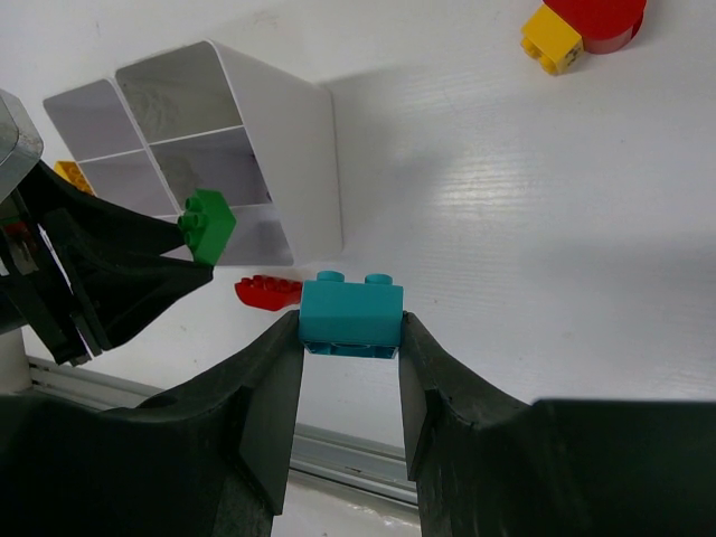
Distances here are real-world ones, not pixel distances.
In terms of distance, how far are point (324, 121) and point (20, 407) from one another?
349 mm

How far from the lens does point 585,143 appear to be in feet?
0.94

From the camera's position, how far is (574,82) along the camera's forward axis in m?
0.28

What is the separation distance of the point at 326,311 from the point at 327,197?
23.0 centimetres

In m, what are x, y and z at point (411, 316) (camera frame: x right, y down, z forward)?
(0.013, 0.016, 0.137)

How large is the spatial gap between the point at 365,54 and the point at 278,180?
0.437 feet

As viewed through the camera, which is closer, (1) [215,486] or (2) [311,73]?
(1) [215,486]

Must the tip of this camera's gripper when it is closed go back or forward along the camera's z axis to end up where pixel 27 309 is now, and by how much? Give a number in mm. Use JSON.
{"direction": "forward", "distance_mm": 56}

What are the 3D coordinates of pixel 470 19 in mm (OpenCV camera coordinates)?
(73, -174, 308)

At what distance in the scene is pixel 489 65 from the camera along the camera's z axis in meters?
0.31

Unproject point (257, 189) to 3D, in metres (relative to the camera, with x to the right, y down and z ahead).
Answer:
(-0.104, -0.071, 0.414)

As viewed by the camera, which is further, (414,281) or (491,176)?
(414,281)

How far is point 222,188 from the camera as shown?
1.242 feet

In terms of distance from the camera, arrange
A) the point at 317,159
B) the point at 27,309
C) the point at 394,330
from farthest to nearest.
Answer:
the point at 317,159, the point at 27,309, the point at 394,330

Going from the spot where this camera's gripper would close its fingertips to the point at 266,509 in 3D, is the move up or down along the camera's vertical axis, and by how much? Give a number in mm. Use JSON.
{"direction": "down", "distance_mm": 34}

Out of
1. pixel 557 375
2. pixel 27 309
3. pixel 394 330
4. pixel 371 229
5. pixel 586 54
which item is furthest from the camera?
pixel 371 229

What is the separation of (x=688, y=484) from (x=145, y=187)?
1.518 ft

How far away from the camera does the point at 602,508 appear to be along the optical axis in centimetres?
2.9

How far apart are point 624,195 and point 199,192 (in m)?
0.28

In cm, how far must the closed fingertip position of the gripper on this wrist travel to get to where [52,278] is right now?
16.5

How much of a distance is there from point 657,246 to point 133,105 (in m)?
0.36

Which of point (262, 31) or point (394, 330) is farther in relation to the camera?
point (262, 31)

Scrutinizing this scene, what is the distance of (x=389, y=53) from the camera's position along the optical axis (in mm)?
340

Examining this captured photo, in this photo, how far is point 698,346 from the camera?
272 millimetres

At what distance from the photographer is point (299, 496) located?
0.45 m

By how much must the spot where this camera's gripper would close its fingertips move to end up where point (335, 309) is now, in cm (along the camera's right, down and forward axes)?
(-0.5, -0.5, -0.5)

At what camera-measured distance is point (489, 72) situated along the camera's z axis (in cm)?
30.7
